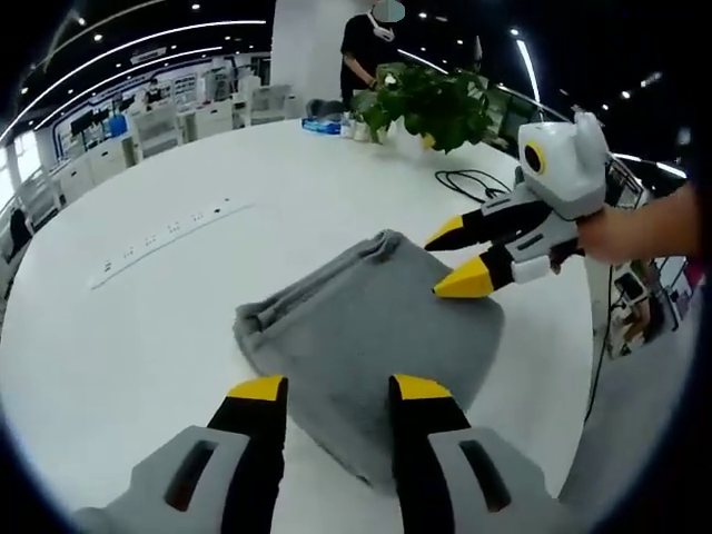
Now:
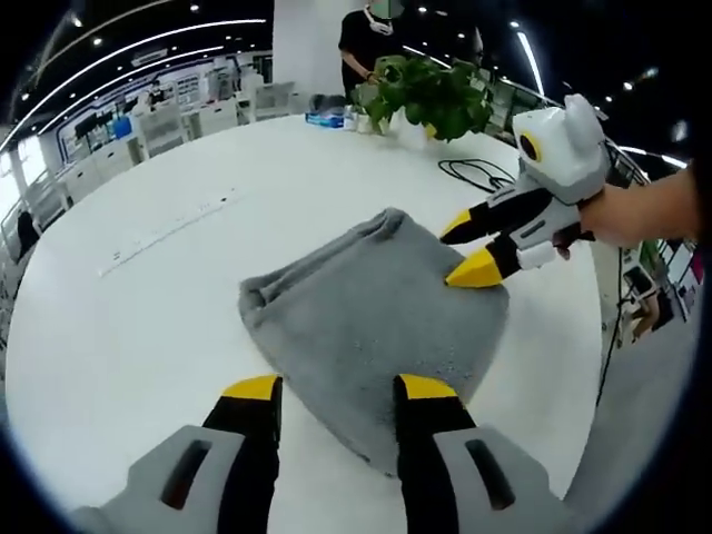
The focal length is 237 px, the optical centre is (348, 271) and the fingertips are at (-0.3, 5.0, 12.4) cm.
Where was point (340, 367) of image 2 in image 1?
[338, 389]
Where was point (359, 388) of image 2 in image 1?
[357, 409]
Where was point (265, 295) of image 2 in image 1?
[262, 320]
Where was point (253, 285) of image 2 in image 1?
[250, 311]
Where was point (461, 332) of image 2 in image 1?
[455, 346]
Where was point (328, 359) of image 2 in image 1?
[326, 382]
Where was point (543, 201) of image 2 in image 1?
[541, 214]
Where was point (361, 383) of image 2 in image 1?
[358, 403]
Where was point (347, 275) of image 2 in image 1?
[345, 297]
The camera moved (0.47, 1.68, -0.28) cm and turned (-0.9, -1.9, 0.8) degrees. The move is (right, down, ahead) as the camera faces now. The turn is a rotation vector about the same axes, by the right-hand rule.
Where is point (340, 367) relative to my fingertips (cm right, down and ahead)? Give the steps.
Match in image 1: (338, 389)
Lens distortion: too large to triangulate
Depth by eye ≈ 14.0 cm
Right of the camera ≈ -0.5 cm
Down from the camera ≈ 6.0 cm
Offset = (right, down, depth) - fingertips = (-0.5, 6.0, 14.0) - (-0.3, 5.0, 12.4) = (-0.2, 1.0, 1.6) cm
Would the fingertips close on that exact spot? no
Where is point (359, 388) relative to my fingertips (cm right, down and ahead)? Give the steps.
Match in image 1: (357, 409)
Lens distortion: too large to triangulate
Depth by eye ≈ 13.1 cm
Right of the camera ≈ 0.7 cm
Down from the camera ≈ 7.1 cm
Offset = (right, down, depth) - fingertips = (0.7, 7.1, 13.1) - (-0.3, 5.0, 12.4) = (1.0, 2.1, 0.7) cm
Would the fingertips close on that exact spot? no
